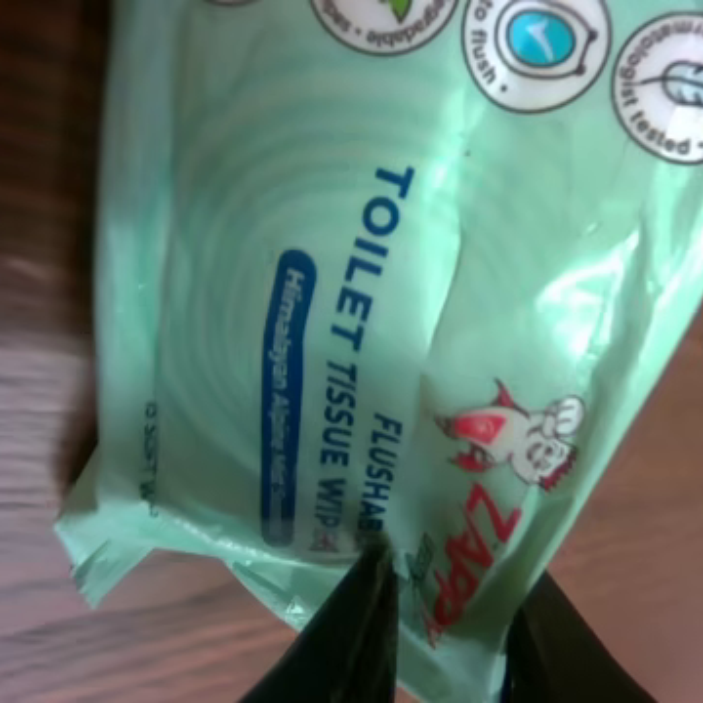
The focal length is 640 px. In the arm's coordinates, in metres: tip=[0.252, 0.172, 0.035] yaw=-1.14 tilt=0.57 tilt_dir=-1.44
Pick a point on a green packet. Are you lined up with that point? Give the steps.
Green packet: pixel (432, 186)
Going straight down, the gripper lands at: (444, 581)
Offset right in the picture: about 0.005 m
Offset up in the picture: about 0.057 m
Picture right, in the arm's axes = (cos(yaw), sin(yaw)) = (cos(-1.14), sin(-1.14)) = (0.418, -0.909)
Picture up, in the arm's axes = (-sin(yaw), cos(yaw)) = (0.909, 0.418)
Move = offset right * picture right + offset up * picture up = 0.005 * (0.418, -0.909) + 0.057 * (0.909, 0.418) = (0.054, 0.019) m
Goal = tip + move = (0.252, 0.172) + (0.054, 0.019) = (0.306, 0.191) m
Length of the move = sqrt(0.054^2 + 0.019^2) = 0.057 m
Lined up (within 0.02 m)? 0.057 >= 0.02, so no
